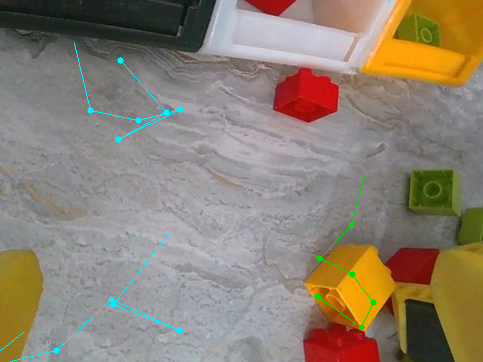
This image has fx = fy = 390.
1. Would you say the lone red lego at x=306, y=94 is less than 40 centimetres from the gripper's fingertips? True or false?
true
